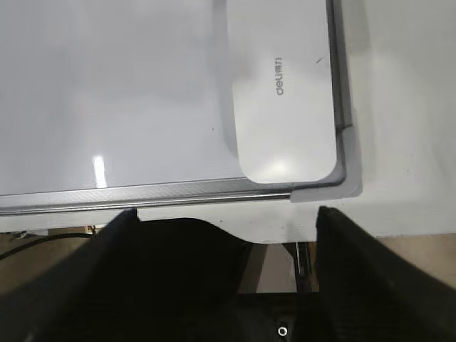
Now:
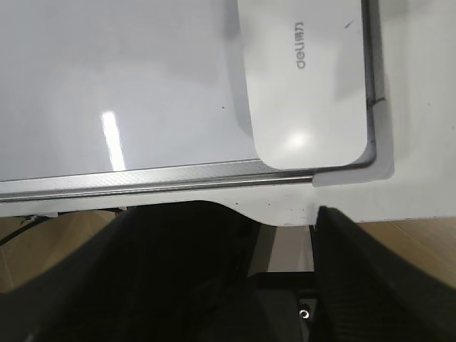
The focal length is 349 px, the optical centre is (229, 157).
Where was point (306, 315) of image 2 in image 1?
[284, 333]
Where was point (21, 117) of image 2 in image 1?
[21, 135]
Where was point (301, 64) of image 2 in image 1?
[279, 91]
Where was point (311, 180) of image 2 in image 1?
[289, 197]
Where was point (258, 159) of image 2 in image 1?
[242, 178]
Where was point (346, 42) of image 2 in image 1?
[318, 74]
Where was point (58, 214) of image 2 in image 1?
[48, 230]
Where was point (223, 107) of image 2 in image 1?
[211, 129]
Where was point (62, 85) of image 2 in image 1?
[64, 107]
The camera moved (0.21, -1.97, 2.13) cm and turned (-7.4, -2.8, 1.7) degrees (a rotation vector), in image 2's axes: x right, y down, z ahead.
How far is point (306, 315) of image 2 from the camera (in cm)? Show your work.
Match in image 1: (284, 333)
Lens distortion: small
With the camera's turn undone = (284, 333) rotated by (7.4, 2.8, -1.7) degrees = (303, 279)
Shift in y = 279 - 315 = -36 px
Pixels from centre = 279 - 157 = 122 px
Depth = (focal length × move down - pixels from centre × move ahead) / shift = (349 × (-1.97) - 122 × 2.13) / (-36) = (-687.53 - 259.86) / (-36) = -947.39 / (-36) = 26.3 cm
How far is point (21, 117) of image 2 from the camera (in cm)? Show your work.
Match in image 1: (21, 135)
Lens distortion: small
With the camera's turn undone = (21, 135) rotated by (7.4, 2.8, -1.7) degrees = (39, 96)
Shift in y = 96 - 117 = -21 px
Pixels from centre = 96 - 157 = -61 px
Depth = (focal length × move down - pixels from centre × move ahead) / shift = (349 × (-1.97) - (-61) × 2.13) / (-21) = (-687.53 - (-129.93)) / (-21) = -557.6 / (-21) = 26.6 cm
